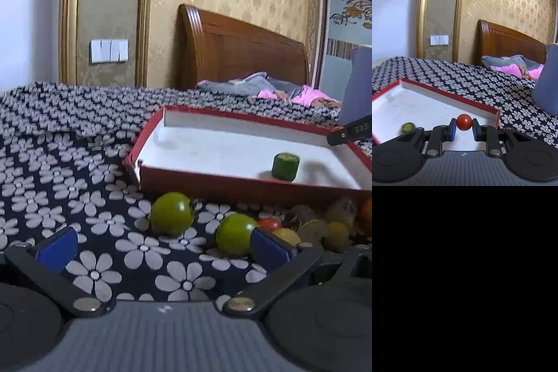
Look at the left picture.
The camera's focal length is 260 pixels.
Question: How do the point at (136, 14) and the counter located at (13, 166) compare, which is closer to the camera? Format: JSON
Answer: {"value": "counter located at (13, 166)"}

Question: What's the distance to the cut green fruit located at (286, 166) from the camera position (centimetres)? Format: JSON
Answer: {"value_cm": 29.0}

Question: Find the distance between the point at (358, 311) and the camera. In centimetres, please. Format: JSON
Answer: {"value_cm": 5.2}

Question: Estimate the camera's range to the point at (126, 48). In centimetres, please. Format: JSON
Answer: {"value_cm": 96.6}

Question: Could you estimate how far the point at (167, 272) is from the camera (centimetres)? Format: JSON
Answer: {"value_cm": 16.7}

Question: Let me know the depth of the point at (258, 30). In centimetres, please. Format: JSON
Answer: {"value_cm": 157.8}

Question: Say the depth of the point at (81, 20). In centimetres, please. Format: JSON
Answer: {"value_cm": 77.6}

